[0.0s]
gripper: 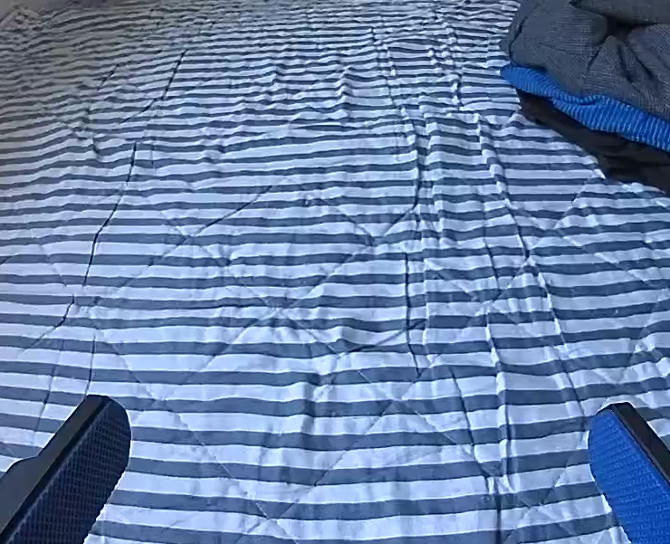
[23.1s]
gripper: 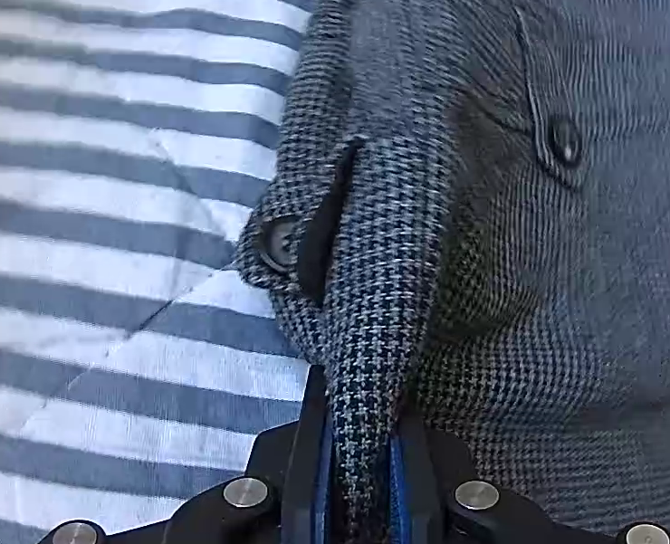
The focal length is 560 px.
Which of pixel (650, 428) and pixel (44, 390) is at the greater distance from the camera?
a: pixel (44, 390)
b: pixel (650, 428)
b
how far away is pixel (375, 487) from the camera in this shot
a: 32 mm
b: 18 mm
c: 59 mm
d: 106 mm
d
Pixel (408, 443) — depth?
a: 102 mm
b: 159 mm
a
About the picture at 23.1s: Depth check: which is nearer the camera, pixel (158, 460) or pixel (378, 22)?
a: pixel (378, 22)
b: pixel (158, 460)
b
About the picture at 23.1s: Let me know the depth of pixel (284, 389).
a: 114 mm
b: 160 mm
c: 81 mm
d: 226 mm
b
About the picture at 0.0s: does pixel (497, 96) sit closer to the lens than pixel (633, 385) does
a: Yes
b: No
b
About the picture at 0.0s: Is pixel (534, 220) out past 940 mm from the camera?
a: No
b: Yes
a
